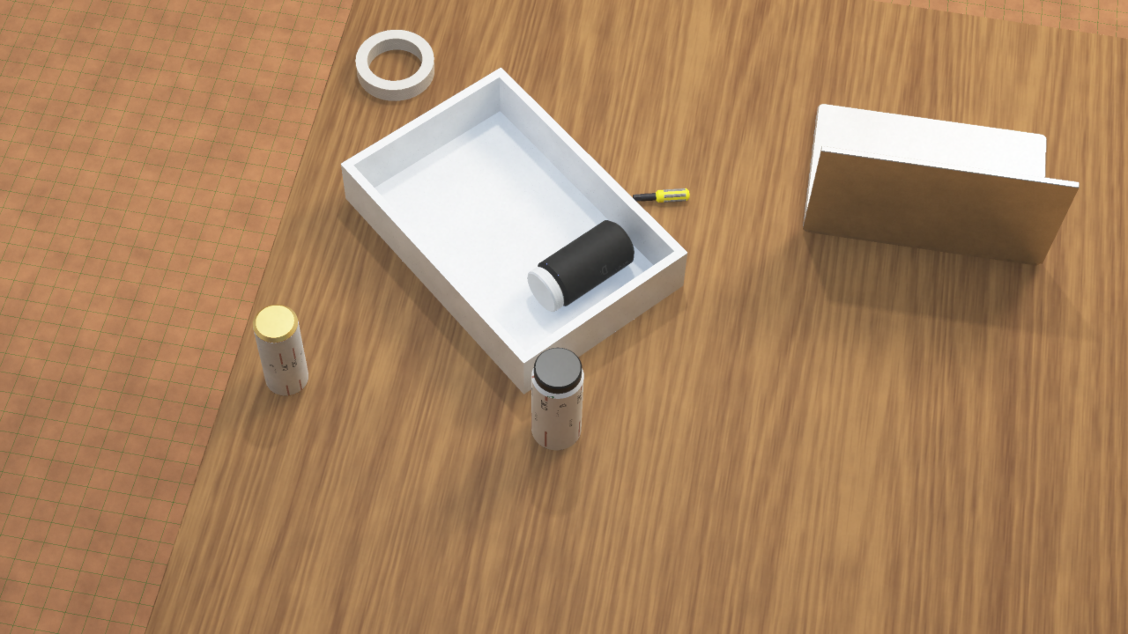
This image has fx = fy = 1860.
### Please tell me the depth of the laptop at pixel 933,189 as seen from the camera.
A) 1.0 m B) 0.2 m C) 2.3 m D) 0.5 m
C) 2.3 m

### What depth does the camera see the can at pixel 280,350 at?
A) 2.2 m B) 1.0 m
A) 2.2 m

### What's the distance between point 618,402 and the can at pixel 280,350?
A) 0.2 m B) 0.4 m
B) 0.4 m

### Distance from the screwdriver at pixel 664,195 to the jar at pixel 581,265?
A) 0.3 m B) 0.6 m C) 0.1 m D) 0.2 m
D) 0.2 m

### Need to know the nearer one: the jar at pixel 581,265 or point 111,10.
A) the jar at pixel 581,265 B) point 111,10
A) the jar at pixel 581,265

